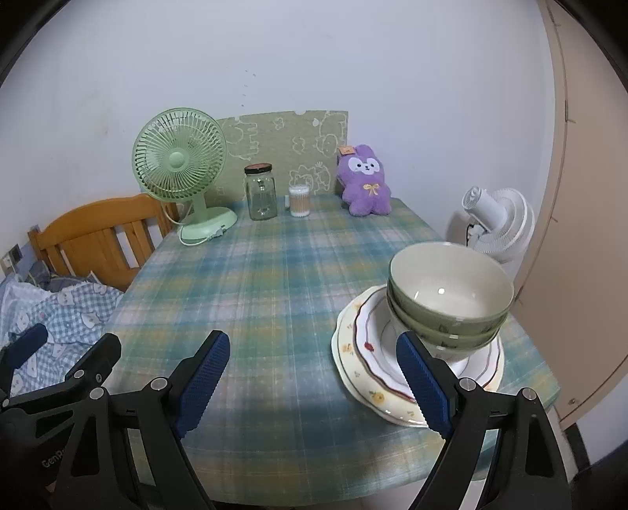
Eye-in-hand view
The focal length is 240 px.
(1) How far is the spot at pixel (432, 117) away from the spot at pixel (287, 176)? (Unit: cm) Use a full sentence.
Solution: The straight-line distance between the spot at pixel (432, 117) and the spot at pixel (287, 176) is 51.8 centimetres.
(2) How far away from the viewer does the spot at pixel (241, 319) sit? (Unit: cm) Use a full sentence.
Solution: From the look of it, the spot at pixel (241, 319) is 33.5 centimetres from the camera.
(3) what's the gap in depth from the spot at pixel (459, 381) to the spot at pixel (327, 336)
(Unit: cm) Use a full sentence.
Solution: From the viewpoint, the spot at pixel (327, 336) is farther than the spot at pixel (459, 381) by approximately 24.0 centimetres.
(4) Tell me the distance from the viewpoint to the spot at pixel (272, 82). (Unit: cm) Use a full sentence.
Solution: The distance from the camera to the spot at pixel (272, 82) is 51.8 centimetres.
(5) From the camera's point of view, how much farther is the spot at pixel (287, 176) than the spot at pixel (507, 303)? (Unit: cm) Use a full sentence.
Solution: The distance from the camera to the spot at pixel (287, 176) exceeds that to the spot at pixel (507, 303) by 53.4 centimetres.
(6) Distance of the spot at pixel (459, 381) relative to the spot at pixel (272, 82)? (Unit: cm) Use a full sentence.
Solution: The distance of the spot at pixel (272, 82) from the spot at pixel (459, 381) is about 73.2 centimetres.
(7) what is distance of the spot at pixel (432, 117) to the camera
(Unit: cm) Use a full sentence.
Solution: The distance between the lens and the spot at pixel (432, 117) is 60.1 centimetres.
(8) How far from the spot at pixel (241, 319) is the spot at pixel (507, 303)? (Unit: cm) Use a full sentence.
Solution: Measured in 3D, the distance from the spot at pixel (507, 303) to the spot at pixel (241, 319) is 32.6 centimetres.
